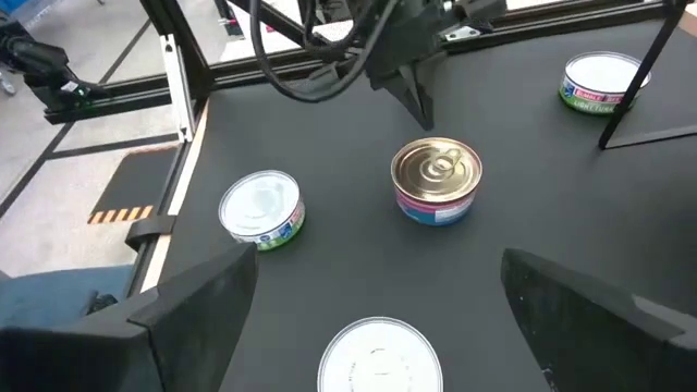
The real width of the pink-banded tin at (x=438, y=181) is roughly 0.079 meters.
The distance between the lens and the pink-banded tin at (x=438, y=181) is 0.332 meters.
